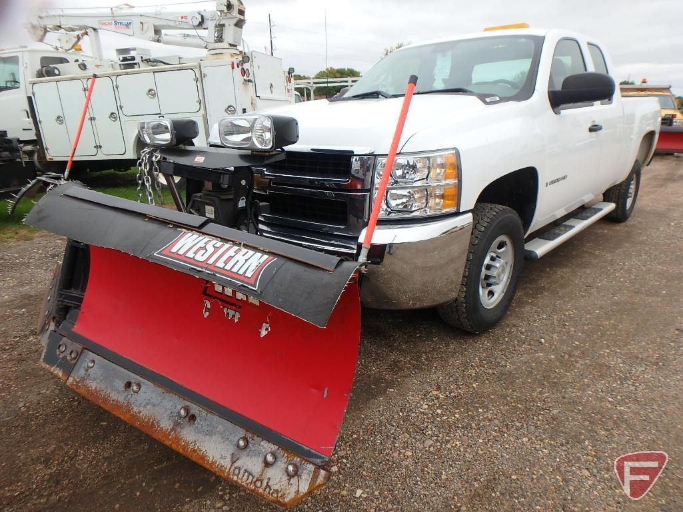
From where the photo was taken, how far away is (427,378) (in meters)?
2.61

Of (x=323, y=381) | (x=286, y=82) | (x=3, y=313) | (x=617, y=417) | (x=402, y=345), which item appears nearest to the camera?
(x=323, y=381)

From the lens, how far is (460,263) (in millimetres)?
2453

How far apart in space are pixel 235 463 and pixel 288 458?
8.1 inches

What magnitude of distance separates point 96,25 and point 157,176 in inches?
348

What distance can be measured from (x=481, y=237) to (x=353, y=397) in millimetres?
1159

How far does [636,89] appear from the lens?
13992 millimetres

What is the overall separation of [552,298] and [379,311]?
4.59ft

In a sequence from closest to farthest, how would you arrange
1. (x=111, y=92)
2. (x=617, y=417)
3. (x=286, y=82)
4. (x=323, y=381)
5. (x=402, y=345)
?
(x=323, y=381)
(x=617, y=417)
(x=402, y=345)
(x=111, y=92)
(x=286, y=82)

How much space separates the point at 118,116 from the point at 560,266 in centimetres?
733

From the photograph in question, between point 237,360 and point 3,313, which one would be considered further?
point 3,313

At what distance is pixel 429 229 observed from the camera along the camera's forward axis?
2275 mm

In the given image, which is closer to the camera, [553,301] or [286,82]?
[553,301]

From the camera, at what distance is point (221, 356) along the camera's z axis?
2027 millimetres

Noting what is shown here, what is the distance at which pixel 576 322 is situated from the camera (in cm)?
321

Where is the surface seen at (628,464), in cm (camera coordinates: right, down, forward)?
(123, 90, 195)

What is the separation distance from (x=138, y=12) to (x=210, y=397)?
9725 millimetres

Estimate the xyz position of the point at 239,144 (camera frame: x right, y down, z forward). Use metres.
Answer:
(-0.51, -0.56, 2.27)

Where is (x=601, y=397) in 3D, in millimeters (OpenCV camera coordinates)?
(1370, 744, 2393)

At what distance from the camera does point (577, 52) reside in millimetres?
3824

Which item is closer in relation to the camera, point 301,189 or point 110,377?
point 110,377

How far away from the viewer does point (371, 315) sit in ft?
11.0

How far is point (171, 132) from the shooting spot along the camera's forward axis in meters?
2.58
